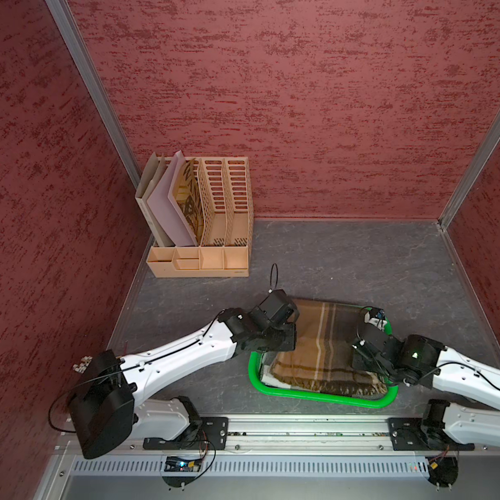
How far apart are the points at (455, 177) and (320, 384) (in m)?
0.886
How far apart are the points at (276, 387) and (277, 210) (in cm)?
70.6
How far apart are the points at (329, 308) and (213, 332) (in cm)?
40.2
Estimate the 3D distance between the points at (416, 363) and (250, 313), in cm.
32.6
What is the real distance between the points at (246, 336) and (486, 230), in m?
0.906
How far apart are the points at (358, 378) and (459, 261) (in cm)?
71.2
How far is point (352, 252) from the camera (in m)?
1.133
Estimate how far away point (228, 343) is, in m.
0.528
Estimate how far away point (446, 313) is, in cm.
97.8
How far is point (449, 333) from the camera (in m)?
0.937
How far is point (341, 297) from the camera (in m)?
1.011
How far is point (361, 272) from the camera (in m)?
1.078
